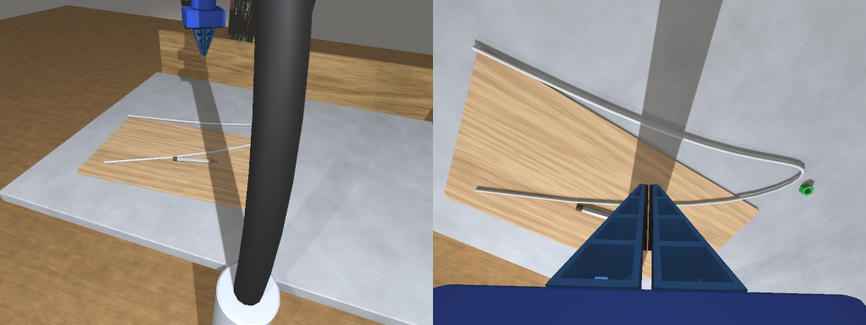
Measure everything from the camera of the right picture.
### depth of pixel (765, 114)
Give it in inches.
10.9 inches

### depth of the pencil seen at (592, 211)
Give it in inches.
13.3 inches

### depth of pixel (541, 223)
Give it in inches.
14.1 inches

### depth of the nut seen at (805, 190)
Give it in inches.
12.7 inches

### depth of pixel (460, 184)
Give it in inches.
12.7 inches

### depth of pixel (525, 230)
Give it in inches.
14.5 inches

